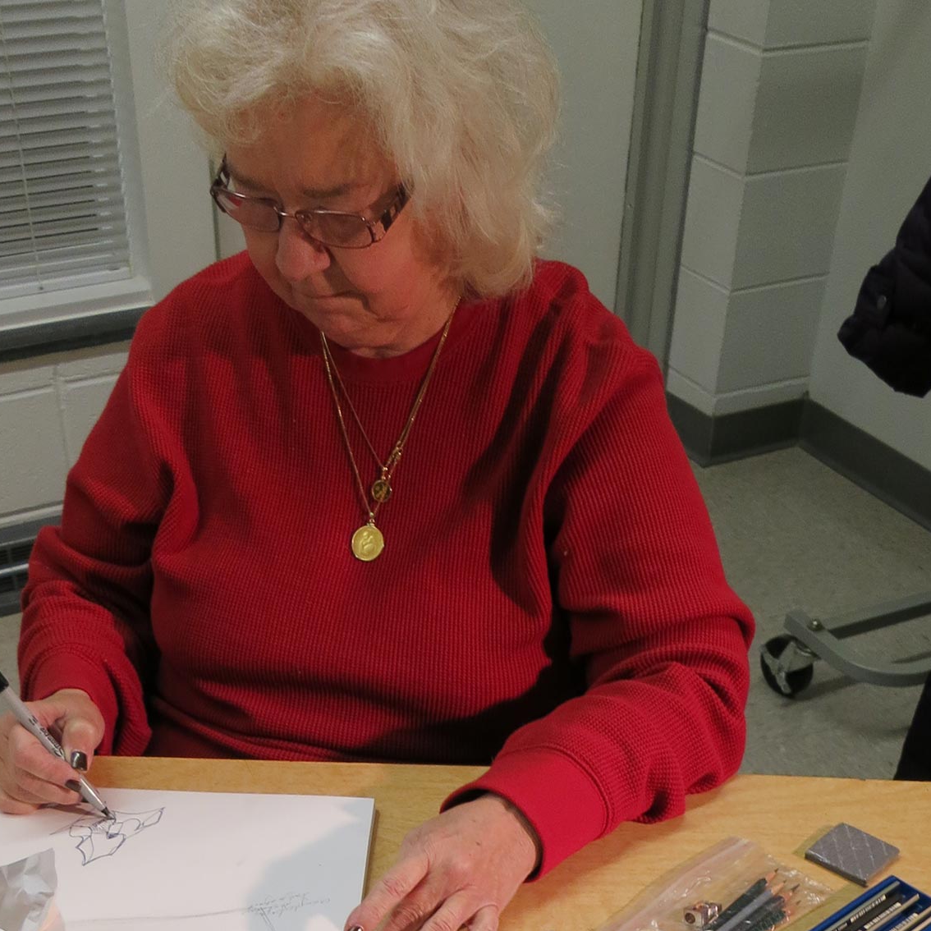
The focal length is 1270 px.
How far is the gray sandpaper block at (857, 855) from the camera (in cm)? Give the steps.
Opposite edges: (818, 837), (884, 870)
Physical size ≈ 5.4 cm
Apparent size = √((884 - 818)² + (870 - 837)²) = 74 px
Distance from the camera = focal length × physical size / apparent size = 1270 × 5.4 / 74 = 92.7 cm
